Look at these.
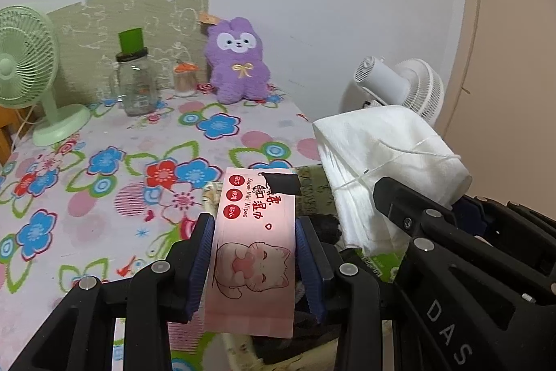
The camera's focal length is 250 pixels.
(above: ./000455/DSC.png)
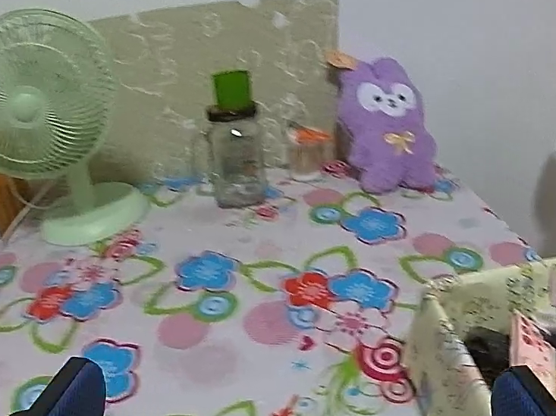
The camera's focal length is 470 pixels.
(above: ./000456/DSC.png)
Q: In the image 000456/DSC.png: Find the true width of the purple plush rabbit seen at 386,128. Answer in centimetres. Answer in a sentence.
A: The real width of the purple plush rabbit seen at 386,128 is roughly 12.9 centimeters.
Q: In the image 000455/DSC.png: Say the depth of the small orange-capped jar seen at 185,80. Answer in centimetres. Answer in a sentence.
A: Measured from the camera, the small orange-capped jar seen at 185,80 is 55.1 centimeters away.
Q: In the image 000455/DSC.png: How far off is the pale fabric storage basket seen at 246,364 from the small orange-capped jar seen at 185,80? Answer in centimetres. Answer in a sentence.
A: A string stretched from the small orange-capped jar seen at 185,80 to the pale fabric storage basket seen at 246,364 would measure 55.8 centimeters.
